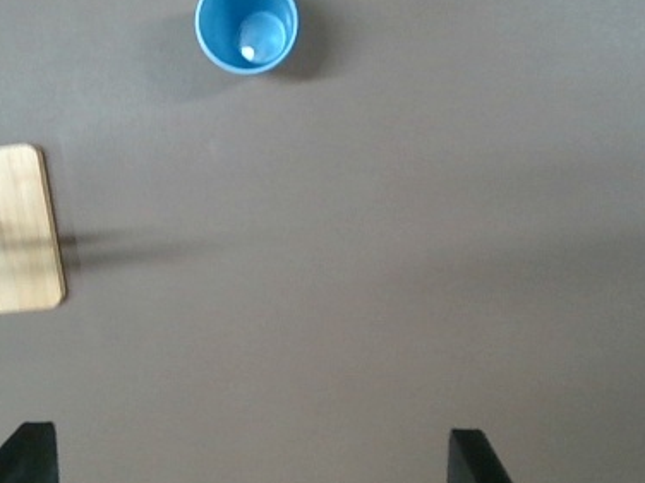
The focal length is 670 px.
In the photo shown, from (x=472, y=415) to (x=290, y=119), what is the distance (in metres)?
0.34

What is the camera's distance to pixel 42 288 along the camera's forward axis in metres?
0.64

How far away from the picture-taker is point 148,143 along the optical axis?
24.57 inches

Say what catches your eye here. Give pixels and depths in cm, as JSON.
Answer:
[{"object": "cup", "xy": [247, 21], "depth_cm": 60.2}]

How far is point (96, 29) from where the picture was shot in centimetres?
60.4

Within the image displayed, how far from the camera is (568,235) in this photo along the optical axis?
0.64m

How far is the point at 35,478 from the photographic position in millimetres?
139

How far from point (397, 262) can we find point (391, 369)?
0.11 metres

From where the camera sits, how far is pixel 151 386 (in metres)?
0.67

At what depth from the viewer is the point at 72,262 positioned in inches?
25.43

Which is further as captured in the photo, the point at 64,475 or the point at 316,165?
the point at 64,475

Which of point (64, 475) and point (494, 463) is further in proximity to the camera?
point (64, 475)

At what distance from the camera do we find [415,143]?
0.62m

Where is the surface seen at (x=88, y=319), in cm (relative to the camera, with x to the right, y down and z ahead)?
(-23.4, 7.7, 65.6)

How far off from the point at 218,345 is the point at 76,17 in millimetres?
341

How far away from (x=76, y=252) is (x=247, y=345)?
0.19 meters

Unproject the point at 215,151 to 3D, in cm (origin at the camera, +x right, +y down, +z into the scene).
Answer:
(-10.2, -8.6, 62.5)

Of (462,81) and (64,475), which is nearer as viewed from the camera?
(462,81)
